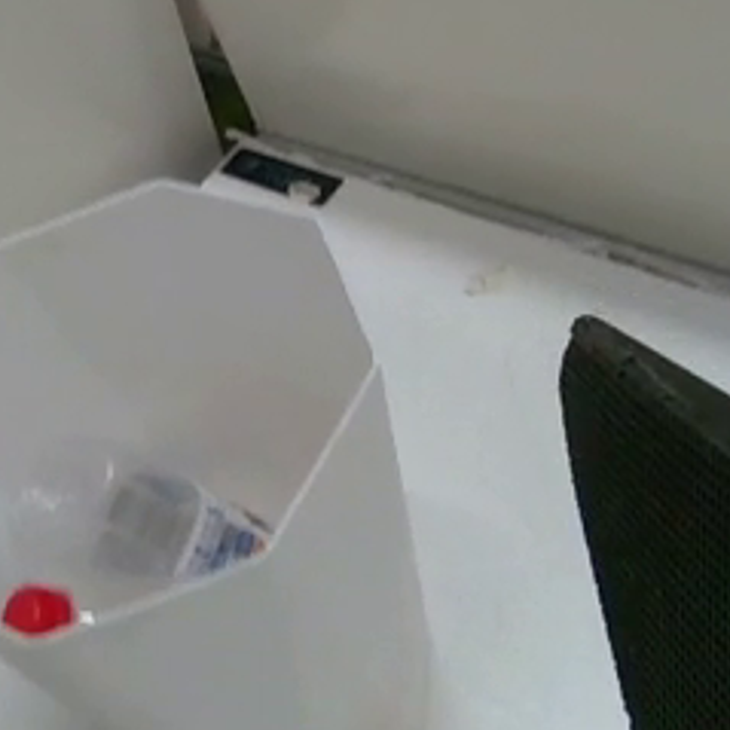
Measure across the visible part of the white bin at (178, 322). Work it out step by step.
Real size ≈ 19.1 cm
Opposite edges: (50, 689), (343, 298)
Apparent size = √((343 − 50)² + (689 − 298)²) = 489 px
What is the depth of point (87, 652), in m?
0.416
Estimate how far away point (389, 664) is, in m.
0.548
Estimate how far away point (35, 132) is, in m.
0.891
